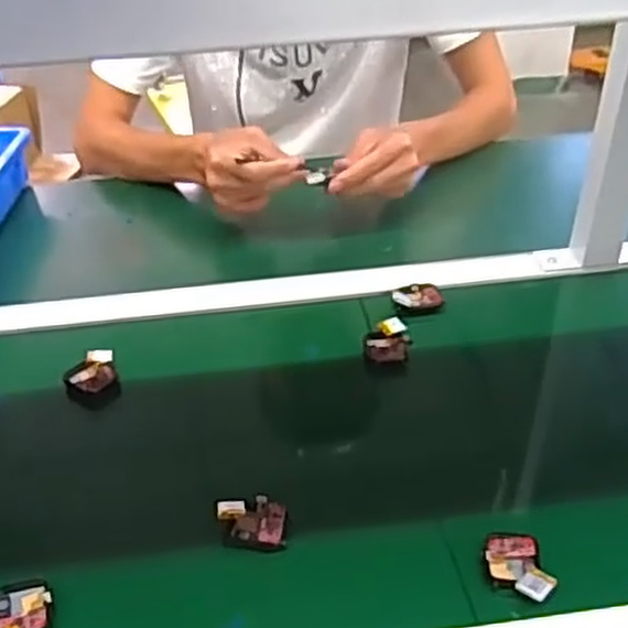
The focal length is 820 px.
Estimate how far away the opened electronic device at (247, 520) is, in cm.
59.4
